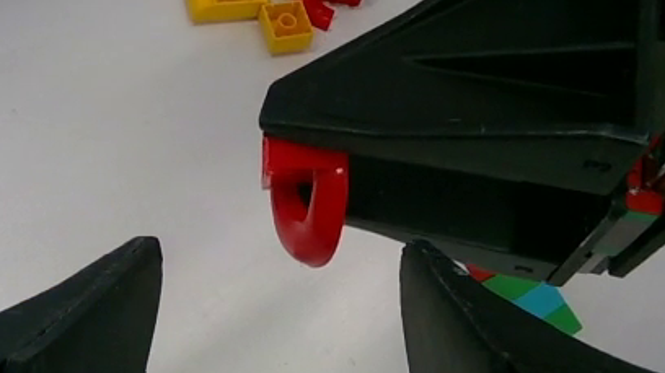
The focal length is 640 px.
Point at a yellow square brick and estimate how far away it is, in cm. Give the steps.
Position in the image: (286, 26)
Edge pixels: (282, 1), (289, 51)
Apparent size = √((289 - 282)² + (51 - 1)²) = 50 px
Real size ≈ 3.8 cm
Distance from the camera = focal length · real size / apparent size = 640 · 3.8 / 50 = 48.6 cm
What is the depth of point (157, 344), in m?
0.373
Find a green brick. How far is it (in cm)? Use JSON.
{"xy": [569, 316], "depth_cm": 40.7}
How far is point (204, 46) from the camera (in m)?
0.463
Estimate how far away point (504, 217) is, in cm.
17.3
